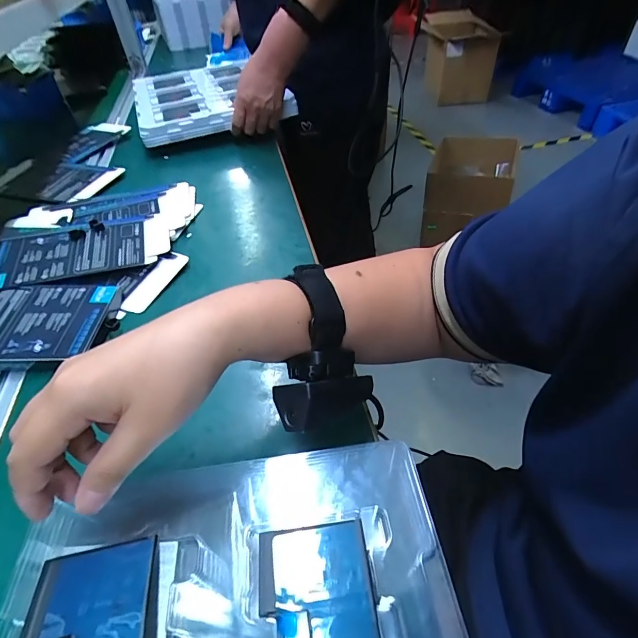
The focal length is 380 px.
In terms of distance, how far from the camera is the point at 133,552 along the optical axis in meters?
0.204

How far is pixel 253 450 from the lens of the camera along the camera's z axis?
306 mm

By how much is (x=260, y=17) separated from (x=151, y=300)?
1.926ft

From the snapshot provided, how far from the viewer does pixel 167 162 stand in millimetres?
693

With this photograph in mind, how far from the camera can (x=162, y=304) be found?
42.2 centimetres

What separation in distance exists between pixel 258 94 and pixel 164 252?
338 mm

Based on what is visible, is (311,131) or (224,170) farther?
(311,131)

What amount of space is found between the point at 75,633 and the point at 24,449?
0.091 metres

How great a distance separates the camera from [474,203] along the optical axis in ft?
4.685

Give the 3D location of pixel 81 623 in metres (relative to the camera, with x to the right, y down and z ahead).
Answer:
(-0.115, 0.147, 0.184)

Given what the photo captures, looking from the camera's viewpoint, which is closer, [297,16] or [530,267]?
[530,267]

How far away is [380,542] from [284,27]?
2.179ft

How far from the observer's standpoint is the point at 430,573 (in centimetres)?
20.5

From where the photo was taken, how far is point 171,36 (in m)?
1.210

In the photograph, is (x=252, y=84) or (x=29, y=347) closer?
(x=29, y=347)

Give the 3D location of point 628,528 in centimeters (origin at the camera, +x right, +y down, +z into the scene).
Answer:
(11.6, 7.9, 14.3)

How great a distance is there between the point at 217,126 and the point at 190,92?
0.513 ft

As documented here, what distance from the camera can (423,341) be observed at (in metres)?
0.310

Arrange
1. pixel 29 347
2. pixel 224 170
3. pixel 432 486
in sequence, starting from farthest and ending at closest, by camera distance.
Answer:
pixel 224 170 → pixel 432 486 → pixel 29 347

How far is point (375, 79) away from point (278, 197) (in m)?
0.330

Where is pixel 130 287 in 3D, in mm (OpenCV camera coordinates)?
(-212, -36, 429)

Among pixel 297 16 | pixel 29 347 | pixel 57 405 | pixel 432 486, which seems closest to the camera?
pixel 57 405

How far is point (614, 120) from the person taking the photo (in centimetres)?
218.4
